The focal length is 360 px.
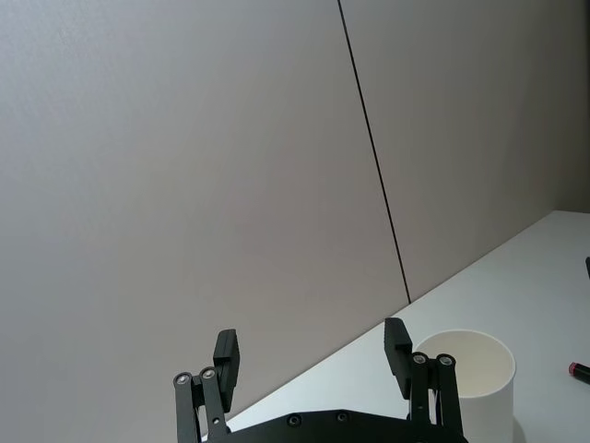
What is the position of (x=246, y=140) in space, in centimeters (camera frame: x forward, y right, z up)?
(45.0, -6.1, 9.4)

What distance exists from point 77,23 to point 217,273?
0.303 meters

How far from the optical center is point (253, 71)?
1.455 feet

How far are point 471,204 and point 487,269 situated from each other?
11.9 cm

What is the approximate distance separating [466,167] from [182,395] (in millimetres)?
610

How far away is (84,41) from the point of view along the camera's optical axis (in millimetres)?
360

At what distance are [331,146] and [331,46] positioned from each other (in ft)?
0.434

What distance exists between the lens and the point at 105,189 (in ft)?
1.261

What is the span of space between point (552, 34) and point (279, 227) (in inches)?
25.71

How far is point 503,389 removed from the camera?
285 millimetres

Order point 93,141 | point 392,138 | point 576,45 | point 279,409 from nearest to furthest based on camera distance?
point 93,141, point 279,409, point 392,138, point 576,45

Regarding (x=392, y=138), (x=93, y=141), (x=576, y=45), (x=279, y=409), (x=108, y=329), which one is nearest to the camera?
(x=93, y=141)

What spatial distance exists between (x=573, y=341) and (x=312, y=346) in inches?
13.10

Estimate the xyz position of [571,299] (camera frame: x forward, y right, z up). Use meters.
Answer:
(0.515, 0.393, -0.119)

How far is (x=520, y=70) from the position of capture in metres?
0.656

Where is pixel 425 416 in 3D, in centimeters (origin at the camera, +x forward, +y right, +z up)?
(13.7, 4.9, -7.6)

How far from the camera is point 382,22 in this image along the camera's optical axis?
0.515 m

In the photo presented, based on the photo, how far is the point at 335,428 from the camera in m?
0.121

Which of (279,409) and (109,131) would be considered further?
(279,409)

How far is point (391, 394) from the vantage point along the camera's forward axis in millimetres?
448

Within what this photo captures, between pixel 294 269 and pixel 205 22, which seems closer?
pixel 205 22

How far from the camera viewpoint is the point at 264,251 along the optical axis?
18.83 inches

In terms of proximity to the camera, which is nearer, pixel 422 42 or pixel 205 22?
pixel 205 22
